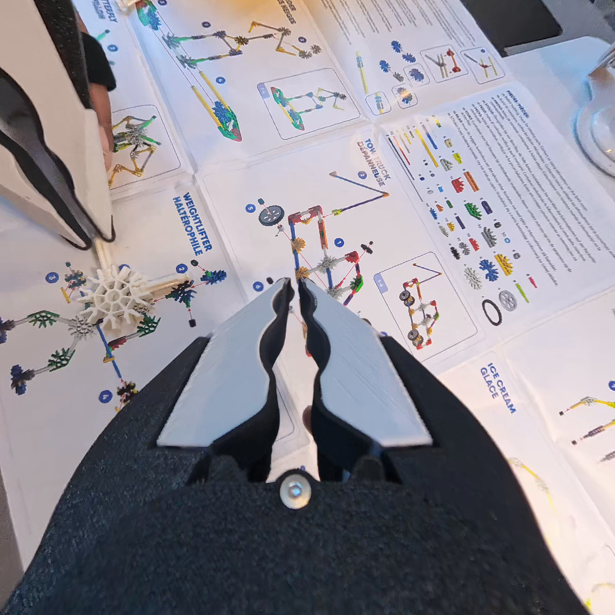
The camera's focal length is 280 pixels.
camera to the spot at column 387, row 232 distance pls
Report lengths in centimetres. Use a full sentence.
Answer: In this image, the depth of the spot at column 387, row 232 is roughly 20.4 cm.
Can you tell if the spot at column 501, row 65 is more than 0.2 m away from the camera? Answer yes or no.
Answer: yes
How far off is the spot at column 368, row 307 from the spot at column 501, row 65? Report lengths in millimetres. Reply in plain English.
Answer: Straight-line distance, the spot at column 501, row 65 to the spot at column 368, row 307: 267 mm.
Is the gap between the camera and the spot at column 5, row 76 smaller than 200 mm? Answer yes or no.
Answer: yes
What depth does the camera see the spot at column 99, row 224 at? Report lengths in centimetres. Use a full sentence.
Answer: Along the camera's viewing axis, the spot at column 99, row 224 is 15.2 cm out.
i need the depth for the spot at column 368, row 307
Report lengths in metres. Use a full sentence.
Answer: The distance from the camera to the spot at column 368, row 307 is 0.188 m.
